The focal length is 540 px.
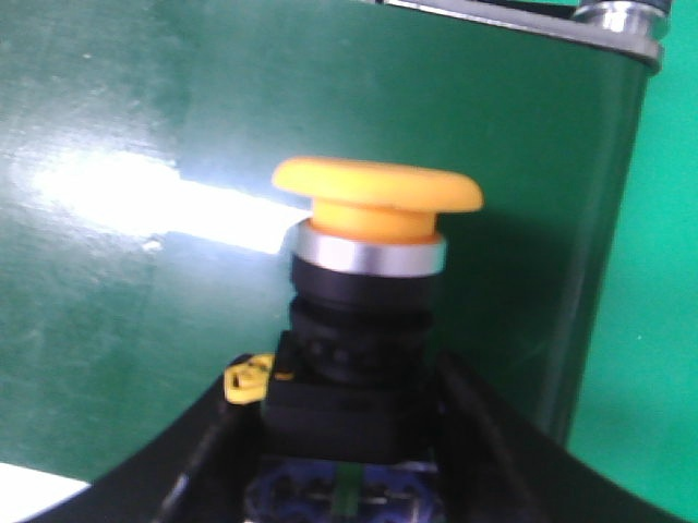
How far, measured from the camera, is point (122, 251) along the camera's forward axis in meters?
0.153

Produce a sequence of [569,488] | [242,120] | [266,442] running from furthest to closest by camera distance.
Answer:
[242,120], [266,442], [569,488]

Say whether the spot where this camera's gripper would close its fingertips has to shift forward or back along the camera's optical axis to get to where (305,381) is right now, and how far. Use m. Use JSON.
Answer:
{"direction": "back", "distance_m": 0.024}

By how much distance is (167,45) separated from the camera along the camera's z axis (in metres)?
0.152

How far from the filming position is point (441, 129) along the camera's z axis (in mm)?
153

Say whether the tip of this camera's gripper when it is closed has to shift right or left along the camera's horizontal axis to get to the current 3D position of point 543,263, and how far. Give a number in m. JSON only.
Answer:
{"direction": "right", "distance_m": 0.054}

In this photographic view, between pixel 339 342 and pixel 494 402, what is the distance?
0.027 m

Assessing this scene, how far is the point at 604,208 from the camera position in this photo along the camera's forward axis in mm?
155

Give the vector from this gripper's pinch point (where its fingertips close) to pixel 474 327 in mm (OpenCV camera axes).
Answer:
(34, -9, 37)

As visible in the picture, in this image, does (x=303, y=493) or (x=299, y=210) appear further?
(x=299, y=210)

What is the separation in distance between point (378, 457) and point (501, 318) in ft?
0.245

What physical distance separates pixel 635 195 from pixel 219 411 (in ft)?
0.656

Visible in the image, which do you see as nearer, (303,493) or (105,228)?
(303,493)

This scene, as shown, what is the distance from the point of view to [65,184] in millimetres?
153

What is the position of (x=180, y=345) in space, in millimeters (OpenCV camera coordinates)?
(-47, 28, 153)

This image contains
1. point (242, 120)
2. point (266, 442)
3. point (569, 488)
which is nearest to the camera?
point (569, 488)

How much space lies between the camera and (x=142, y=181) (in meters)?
0.153

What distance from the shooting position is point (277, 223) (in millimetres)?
153

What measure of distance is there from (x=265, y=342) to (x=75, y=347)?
0.053 metres

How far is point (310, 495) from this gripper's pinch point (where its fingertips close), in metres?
0.026

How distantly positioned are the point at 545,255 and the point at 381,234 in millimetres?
82

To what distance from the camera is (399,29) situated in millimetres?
153

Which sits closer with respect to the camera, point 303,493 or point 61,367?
point 303,493

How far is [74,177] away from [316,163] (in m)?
0.094

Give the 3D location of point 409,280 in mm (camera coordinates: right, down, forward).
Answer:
(11, 5, 91)

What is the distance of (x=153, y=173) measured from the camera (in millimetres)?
153

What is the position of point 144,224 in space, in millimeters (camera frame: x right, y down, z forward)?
(-57, -7, 153)
